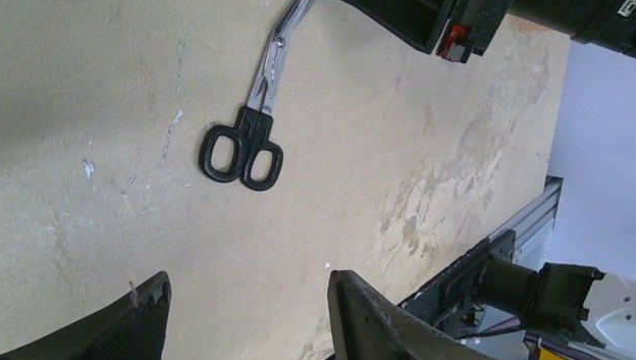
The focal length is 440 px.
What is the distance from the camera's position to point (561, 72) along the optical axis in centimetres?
67.5

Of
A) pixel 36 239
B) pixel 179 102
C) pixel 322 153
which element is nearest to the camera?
pixel 36 239

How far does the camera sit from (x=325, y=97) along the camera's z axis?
12.42 inches

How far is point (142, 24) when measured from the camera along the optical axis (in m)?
0.208

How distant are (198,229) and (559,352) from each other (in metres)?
0.861

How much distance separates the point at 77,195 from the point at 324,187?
0.591 feet

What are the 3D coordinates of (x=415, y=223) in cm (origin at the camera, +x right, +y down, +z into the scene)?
(9.8, 4.5, 45.6)

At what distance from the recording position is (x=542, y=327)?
0.510m

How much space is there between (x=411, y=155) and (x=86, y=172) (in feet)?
0.962

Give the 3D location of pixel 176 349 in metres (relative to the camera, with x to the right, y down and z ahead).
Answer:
(-0.089, 0.107, 0.264)

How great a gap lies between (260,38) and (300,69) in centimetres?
3.8

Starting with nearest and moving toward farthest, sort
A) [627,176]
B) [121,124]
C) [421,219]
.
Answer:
[121,124], [421,219], [627,176]

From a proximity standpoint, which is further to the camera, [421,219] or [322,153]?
[421,219]

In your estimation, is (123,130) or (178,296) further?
(178,296)

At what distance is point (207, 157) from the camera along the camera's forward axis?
0.247 meters

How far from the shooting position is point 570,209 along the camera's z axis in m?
0.793

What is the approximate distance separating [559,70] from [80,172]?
0.668m

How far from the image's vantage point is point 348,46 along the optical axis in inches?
12.63

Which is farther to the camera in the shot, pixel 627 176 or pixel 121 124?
pixel 627 176

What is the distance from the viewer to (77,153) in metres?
0.198

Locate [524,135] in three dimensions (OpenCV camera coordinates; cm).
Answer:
(28.0, -6.0, 62.6)

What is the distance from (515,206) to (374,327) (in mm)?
630

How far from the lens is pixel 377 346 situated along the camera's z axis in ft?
0.339
